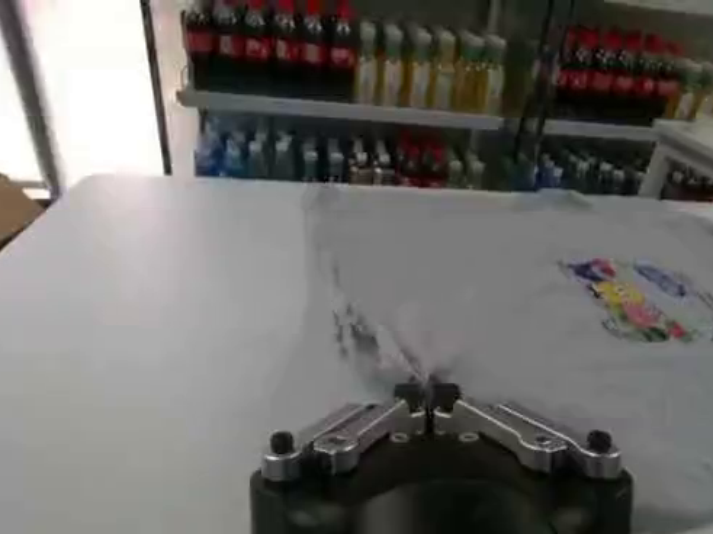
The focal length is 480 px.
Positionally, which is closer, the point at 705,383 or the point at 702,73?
the point at 705,383

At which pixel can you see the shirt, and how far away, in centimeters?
[584, 305], 43.5 centimeters

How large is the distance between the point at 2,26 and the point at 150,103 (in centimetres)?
47.2

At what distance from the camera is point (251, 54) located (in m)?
1.238

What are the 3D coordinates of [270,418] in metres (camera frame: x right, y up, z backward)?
(-0.053, -0.095, -0.304)

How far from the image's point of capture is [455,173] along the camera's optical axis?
4.645 ft

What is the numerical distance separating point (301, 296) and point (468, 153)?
122.5 centimetres

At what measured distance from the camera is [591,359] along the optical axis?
1.217 ft

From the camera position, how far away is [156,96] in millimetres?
1179

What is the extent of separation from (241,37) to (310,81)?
0.197 metres

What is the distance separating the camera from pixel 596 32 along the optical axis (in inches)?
54.03

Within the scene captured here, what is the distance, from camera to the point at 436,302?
424 millimetres

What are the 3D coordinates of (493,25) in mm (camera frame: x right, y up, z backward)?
(449, 794, -1543)

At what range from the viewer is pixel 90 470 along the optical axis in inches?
10.58

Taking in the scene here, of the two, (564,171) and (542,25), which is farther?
(564,171)

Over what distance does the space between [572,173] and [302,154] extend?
83.3 cm

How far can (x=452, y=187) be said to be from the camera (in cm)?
143.9

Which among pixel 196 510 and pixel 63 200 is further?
pixel 63 200
